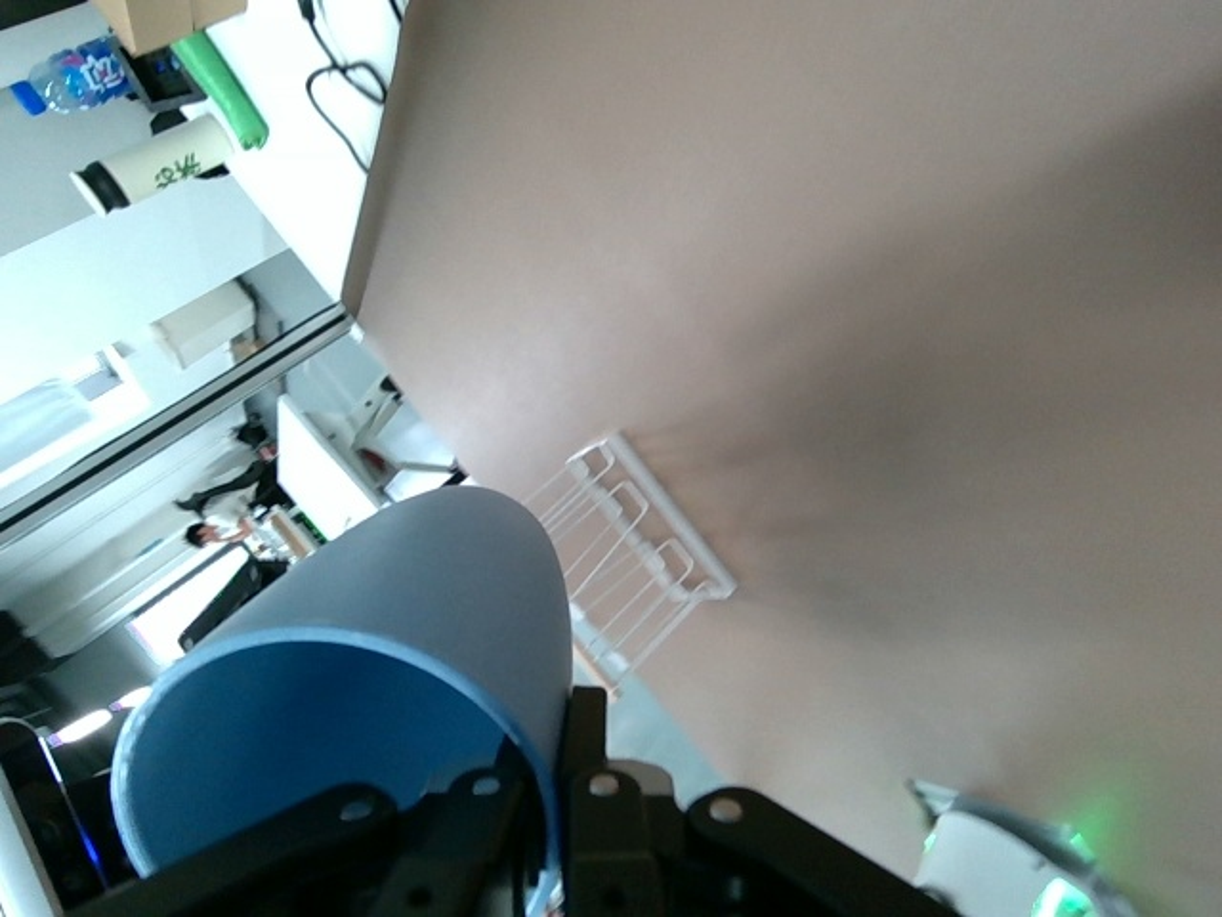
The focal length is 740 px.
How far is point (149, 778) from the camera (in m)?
0.127
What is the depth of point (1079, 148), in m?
0.334
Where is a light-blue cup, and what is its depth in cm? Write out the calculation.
Pixel: (413, 644)
Edges: (172, 667), (564, 705)
Size in pixels = √((564 - 172)² + (705 - 667)²) = 394 px
Physical size ≈ 6.7 cm
Distance = focal length × physical size / size in pixels = 740 × 6.7 / 394 = 12.6 cm
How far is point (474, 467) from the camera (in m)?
1.271
